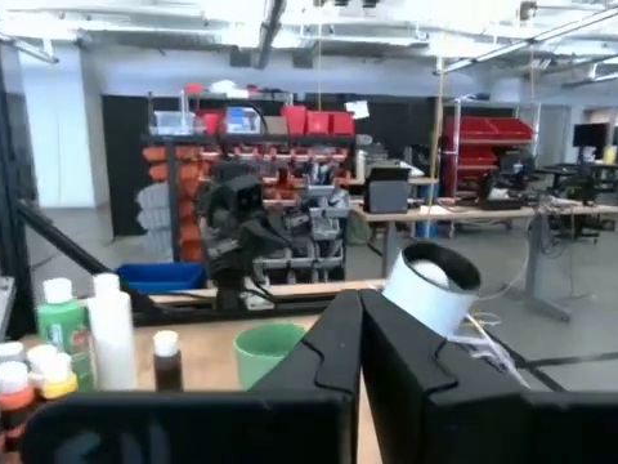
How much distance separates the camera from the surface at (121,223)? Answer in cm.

369.5 cm

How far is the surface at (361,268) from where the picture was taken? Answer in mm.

3459 mm

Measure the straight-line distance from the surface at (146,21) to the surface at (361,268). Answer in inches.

123.9 in

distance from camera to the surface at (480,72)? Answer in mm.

4886 mm

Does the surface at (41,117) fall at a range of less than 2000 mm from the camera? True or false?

false

